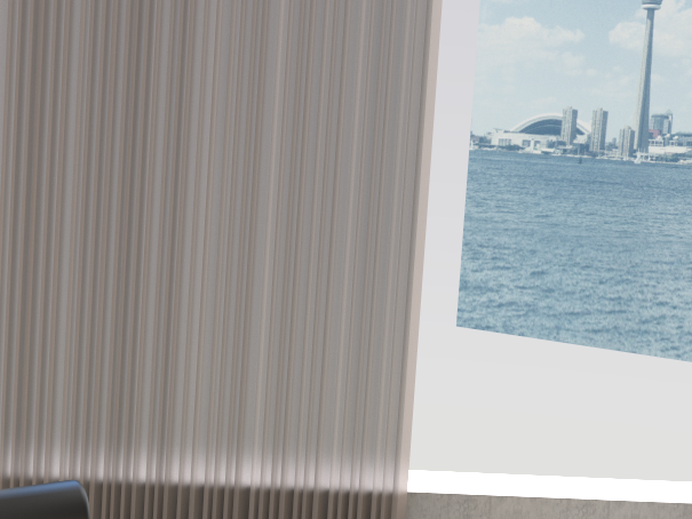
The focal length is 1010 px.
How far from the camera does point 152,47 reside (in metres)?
2.58

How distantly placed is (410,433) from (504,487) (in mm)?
355

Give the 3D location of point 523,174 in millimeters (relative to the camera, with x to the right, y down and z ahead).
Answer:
(5788, -2781, 32783)

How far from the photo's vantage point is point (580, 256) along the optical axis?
32.1 meters

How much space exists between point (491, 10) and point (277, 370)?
3171 centimetres

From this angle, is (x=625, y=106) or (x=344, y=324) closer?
(x=344, y=324)

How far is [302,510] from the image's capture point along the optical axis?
2719 mm

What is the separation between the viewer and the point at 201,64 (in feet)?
8.44

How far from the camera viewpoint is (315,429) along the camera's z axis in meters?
2.71

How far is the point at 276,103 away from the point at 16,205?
27.7 inches

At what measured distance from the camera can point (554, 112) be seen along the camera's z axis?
32.1 meters

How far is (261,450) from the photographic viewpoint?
272 cm

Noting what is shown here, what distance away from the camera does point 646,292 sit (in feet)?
102

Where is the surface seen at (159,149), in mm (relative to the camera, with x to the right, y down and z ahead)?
(-476, -283, 2612)

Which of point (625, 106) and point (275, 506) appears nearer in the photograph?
point (275, 506)

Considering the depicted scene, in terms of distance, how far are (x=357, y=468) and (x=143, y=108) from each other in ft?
3.58

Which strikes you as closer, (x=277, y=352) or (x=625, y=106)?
(x=277, y=352)

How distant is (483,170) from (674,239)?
6.60 m

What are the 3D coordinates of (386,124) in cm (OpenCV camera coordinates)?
(10, -35, 260)

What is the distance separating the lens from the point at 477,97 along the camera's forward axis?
109 feet

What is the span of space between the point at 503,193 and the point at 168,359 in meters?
31.1
